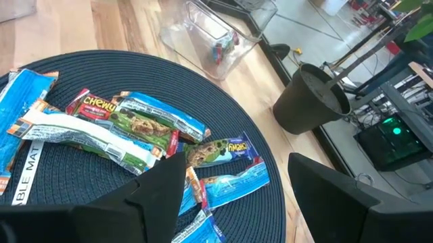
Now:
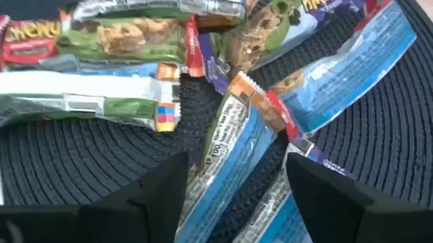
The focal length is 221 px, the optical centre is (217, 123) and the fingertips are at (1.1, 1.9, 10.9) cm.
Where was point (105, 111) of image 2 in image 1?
[123, 159]
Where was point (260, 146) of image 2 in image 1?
[187, 205]
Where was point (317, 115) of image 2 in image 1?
[218, 199]
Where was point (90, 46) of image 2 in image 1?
[126, 124]
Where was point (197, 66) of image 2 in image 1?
[170, 154]
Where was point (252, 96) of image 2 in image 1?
[192, 180]
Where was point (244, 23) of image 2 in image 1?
[200, 145]
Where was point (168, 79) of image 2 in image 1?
[155, 155]
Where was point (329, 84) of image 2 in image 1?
[227, 187]
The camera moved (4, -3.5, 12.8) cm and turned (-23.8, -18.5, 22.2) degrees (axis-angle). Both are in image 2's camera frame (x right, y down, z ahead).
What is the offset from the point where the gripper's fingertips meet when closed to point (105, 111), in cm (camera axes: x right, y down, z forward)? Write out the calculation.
In image 1: (123, 159)
Lens distortion: small
With the camera's turn undone = (123, 159) rotated by (23.8, 18.5, -22.2) degrees = (200, 85)
Disparity in x = 200 - 105 = 95 px
Pixels from centre = 200 - 217 = -17 px
Depth = (focal length × move right - pixels from centre × move ahead) / disparity = (221 × 4 - (-17) × 12.8) / 95 = (884 - (-217.6)) / 95 = 1101.6 / 95 = 11.6 cm
Right of the camera = (x - centre x) × depth / focal length = (105 - 217) × 11.6 / 221 = -5.9 cm
Down from the camera = (y - centre y) × depth / focal length = (111 - 123) × 11.6 / 221 = -0.6 cm
Offset = (right, down, depth) - fingertips = (-5.9, -0.6, 11.6) - (1.1, 1.9, 10.9) = (-7.0, -2.5, 0.7) cm
If I closed now, would that point be between the fingertips? no
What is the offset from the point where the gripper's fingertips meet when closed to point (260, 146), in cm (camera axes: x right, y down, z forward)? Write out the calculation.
In image 1: (187, 205)
Lens distortion: small
With the camera's turn undone = (187, 205) rotated by (23.8, 18.5, -22.2) degrees = (273, 103)
Disparity in y = 103 - 146 = -43 px
Pixels from centre = 103 - 123 = -20 px
Depth = (focal length × move down - pixels from centre × move ahead) / disparity = (221 × (-3.5) - (-20) × 12.8) / (-43) = (-773.5 - (-256)) / (-43) = -517.5 / (-43) = 12.0 cm
Right of the camera = (x - centre x) × depth / focal length = (260 - 217) × 12.0 / 221 = 2.3 cm
Down from the camera = (y - centre y) × depth / focal length = (146 - 123) × 12.0 / 221 = 1.2 cm
Offset = (right, down, depth) - fingertips = (2.3, 1.2, 12.0) - (1.1, 1.9, 10.9) = (1.2, -0.7, 1.1) cm
If I closed now, would that point be between the fingertips? maybe
